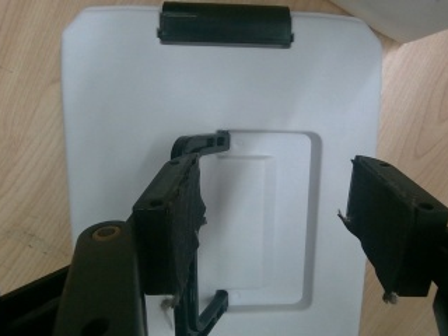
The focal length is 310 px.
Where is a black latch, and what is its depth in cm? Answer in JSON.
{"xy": [195, 24], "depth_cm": 15.7}
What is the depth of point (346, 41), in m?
0.166
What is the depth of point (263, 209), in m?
0.182
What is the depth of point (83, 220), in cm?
17.3
